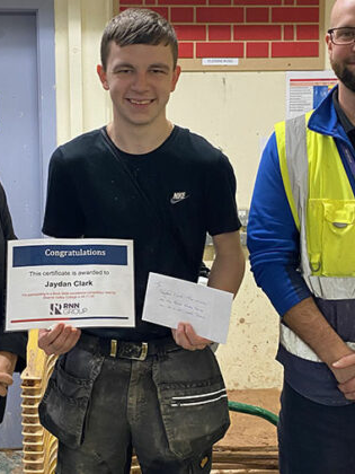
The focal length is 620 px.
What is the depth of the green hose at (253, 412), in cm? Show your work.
Edge pixels: (228, 403), (278, 420)
True size ≈ 21.4 cm
Size in pixels = sqrt((278 - 228)^2 + (420 - 403)^2) = 53 px
Depth = focal length * true size / size in pixels = 620 * 21.4 / 53 = 250.3 cm
